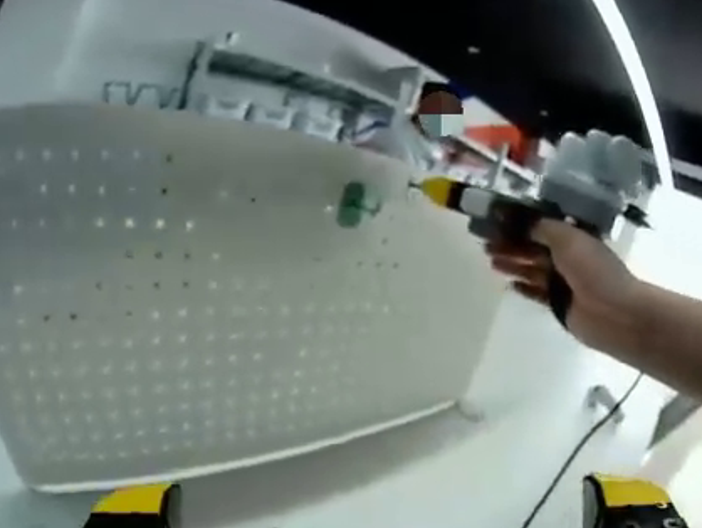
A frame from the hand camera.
How far is it from the spot at pixel column 279, row 283 over to the spot at pixel column 272, row 237 in inches? Reply in plain English.

Around 1.8 inches, point to point.

How far is it from the spot at pixel column 188, row 187 over to the tall white pegboard at column 205, row 310 in inches? Reply in plain English.

Around 4.3 inches, point to point.

How far is it from the spot at pixel column 415, row 51 over to the spot at pixel column 652, row 239 in inches? Reply in plain English.

Around 164.9 inches, point to point.

How far is it from the spot at pixel column 345, row 54 over to the spot at pixel column 360, row 167 in inches? Reply in plain English.

Around 118.1 inches, point to point.

Can you see whether the spot at pixel column 188, row 187 or the spot at pixel column 415, row 51 is farther from the camera? Reply in plain English.

The spot at pixel column 415, row 51 is the more distant one.

How much further from the lens than the tall white pegboard at column 205, row 310 is the spot at pixel column 345, row 54 in inches? Reply in plain English.

I'd say 97.4 inches.

Let me know whether the spot at pixel column 360, row 167 is farther from the camera than 20 inches.

no

depth from camera for the spot at pixel column 279, row 283
Use inches. Reply in plain English.

Somewhere near 13.3 inches.

